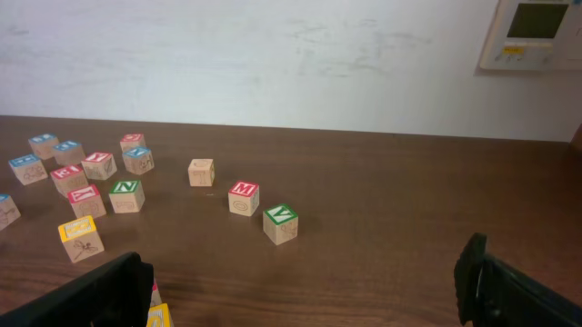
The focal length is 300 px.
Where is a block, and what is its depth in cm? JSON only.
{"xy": [279, 216], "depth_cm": 33.3}
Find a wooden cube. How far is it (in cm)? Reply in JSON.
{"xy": [79, 236], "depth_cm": 29.8}
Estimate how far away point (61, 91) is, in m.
0.61
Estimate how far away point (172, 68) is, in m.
0.58
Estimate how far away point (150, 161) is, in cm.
46.4
